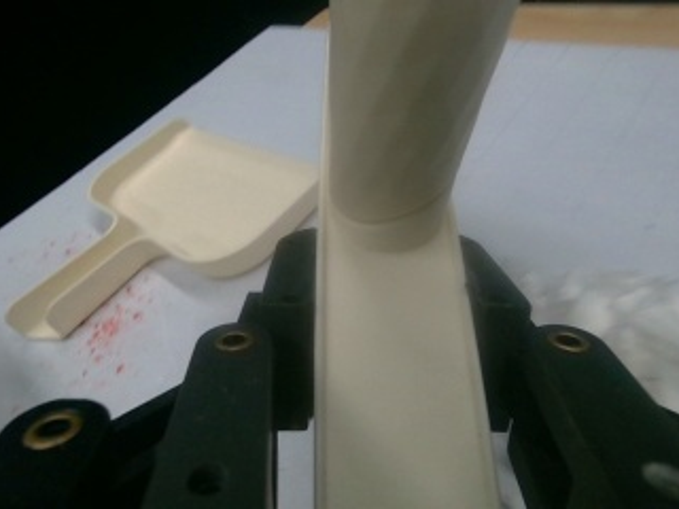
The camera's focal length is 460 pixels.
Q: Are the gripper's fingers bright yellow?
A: No, the gripper's fingers are dark.
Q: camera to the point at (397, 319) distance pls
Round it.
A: 0.08 metres
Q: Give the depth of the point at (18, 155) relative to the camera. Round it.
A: 0.48 metres
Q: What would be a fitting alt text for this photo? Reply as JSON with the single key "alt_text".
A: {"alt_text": "A dark robotic gripper holds a cream-colored tool above a pale surface, with a cream dustpan and scattered red specks nearby."}
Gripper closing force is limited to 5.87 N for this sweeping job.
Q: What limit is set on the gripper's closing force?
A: The gripper's closing force is limited to 5.87 N.
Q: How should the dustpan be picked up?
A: Grasp its handle and keep it level.
